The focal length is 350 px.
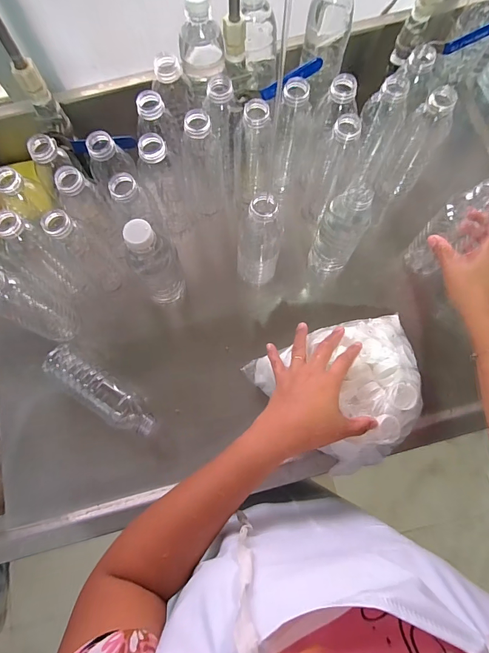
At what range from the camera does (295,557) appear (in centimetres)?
27.7

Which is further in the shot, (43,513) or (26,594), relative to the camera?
(26,594)

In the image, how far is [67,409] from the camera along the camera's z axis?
1.663ft

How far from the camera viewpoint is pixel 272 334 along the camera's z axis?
543mm

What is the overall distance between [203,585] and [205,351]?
31.8 centimetres

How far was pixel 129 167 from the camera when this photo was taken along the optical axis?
0.467 metres

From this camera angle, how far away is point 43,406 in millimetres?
515

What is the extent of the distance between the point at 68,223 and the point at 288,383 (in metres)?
0.309

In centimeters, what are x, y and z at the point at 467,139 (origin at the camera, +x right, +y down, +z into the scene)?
(41.0, -34.2, 68.4)

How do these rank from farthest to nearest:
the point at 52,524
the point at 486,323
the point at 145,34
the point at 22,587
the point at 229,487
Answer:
the point at 22,587 → the point at 145,34 → the point at 52,524 → the point at 486,323 → the point at 229,487

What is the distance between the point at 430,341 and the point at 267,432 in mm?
393

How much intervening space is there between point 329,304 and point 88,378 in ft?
1.196

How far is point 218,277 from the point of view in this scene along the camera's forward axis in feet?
2.345

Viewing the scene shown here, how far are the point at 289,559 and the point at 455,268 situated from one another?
14.84 inches

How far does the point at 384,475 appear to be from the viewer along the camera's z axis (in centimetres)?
129.3

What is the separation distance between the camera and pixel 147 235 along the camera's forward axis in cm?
38.5

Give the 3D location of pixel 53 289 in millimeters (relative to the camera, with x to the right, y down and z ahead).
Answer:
(-287, -53, 527)

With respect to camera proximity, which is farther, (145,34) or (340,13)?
(145,34)

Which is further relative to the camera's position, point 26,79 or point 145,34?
point 145,34

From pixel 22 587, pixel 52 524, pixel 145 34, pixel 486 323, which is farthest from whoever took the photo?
pixel 22 587

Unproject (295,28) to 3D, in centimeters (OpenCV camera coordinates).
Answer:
(8.0, -46.9, 58.8)

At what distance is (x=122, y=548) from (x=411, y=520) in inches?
49.41

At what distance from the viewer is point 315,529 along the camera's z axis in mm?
338
